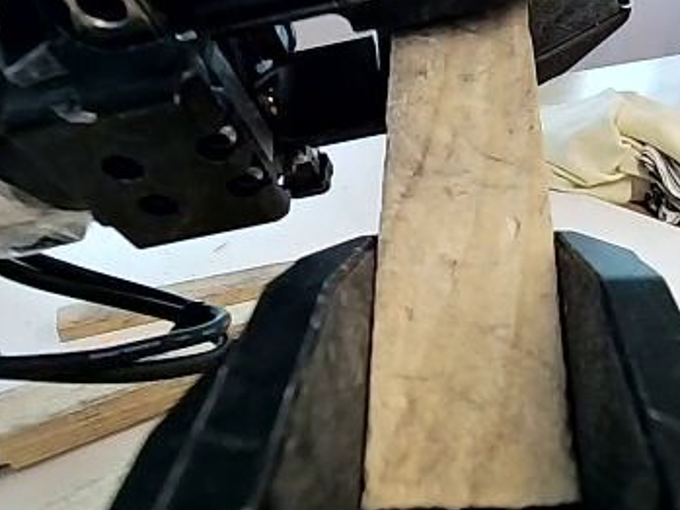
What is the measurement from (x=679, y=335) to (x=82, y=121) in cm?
11.2

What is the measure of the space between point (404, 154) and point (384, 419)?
46 mm

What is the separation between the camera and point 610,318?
0.06 metres

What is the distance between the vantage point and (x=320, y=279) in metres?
0.08

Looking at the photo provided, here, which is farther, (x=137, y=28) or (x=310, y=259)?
(x=137, y=28)

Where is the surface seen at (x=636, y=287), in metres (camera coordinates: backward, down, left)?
(-0.066, 0.004, -0.035)

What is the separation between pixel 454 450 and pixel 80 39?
10.2 cm

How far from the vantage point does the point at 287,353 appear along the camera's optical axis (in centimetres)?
6.6

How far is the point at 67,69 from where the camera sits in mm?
125

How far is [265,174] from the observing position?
14.5cm

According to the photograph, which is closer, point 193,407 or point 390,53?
point 193,407

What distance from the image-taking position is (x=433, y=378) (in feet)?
0.27

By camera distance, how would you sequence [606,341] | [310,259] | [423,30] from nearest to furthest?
1. [606,341]
2. [310,259]
3. [423,30]

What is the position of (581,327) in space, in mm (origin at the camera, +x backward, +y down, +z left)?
(-72, 9, -31)

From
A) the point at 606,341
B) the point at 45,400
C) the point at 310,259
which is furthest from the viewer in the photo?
the point at 45,400

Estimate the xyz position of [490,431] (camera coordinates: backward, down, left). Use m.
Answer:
(-0.076, 0.023, -0.019)

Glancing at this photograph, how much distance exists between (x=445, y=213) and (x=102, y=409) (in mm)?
243

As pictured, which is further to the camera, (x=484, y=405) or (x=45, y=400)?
(x=45, y=400)

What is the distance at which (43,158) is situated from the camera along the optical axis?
0.14 m

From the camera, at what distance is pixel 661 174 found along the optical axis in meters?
0.51

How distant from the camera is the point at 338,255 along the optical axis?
3.36 inches

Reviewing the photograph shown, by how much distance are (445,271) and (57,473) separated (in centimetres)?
24.4

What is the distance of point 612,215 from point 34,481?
0.44 meters
